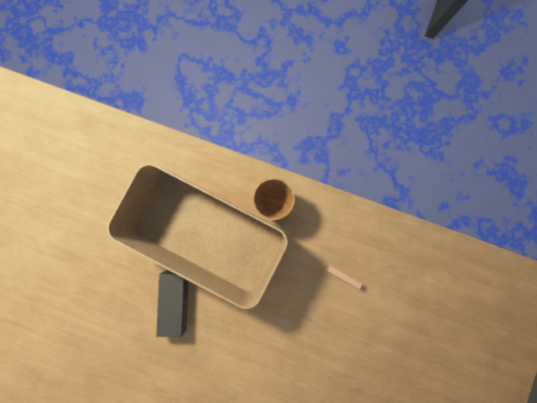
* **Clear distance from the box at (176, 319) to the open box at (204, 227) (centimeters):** 1.5
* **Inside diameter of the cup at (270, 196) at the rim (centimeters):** 6.5
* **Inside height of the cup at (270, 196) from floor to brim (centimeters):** 7.0
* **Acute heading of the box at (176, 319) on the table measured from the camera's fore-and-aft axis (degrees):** 5
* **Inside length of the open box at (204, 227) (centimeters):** 26.1
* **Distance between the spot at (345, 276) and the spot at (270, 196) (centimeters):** 20.2
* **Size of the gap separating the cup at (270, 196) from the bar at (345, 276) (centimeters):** 12.8
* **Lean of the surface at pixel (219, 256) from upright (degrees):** 90
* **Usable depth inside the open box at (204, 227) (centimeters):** 10.0
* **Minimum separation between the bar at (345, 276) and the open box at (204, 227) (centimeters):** 9.4
